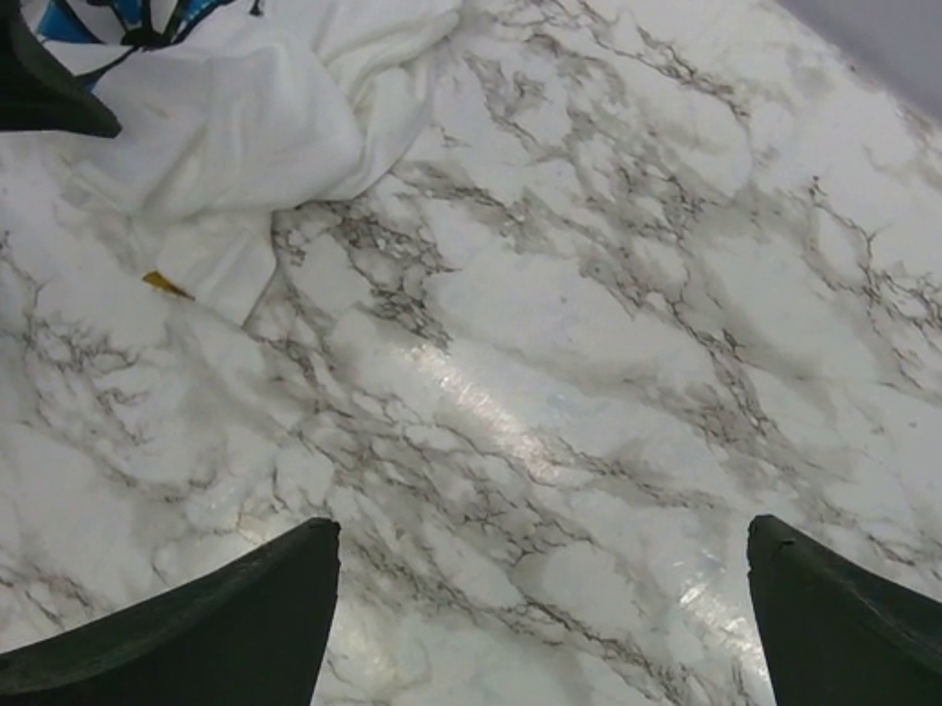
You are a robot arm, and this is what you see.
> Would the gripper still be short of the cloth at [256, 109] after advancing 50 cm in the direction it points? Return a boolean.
false
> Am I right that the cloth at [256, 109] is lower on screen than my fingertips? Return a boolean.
false
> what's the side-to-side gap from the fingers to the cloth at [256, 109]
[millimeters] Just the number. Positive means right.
-182
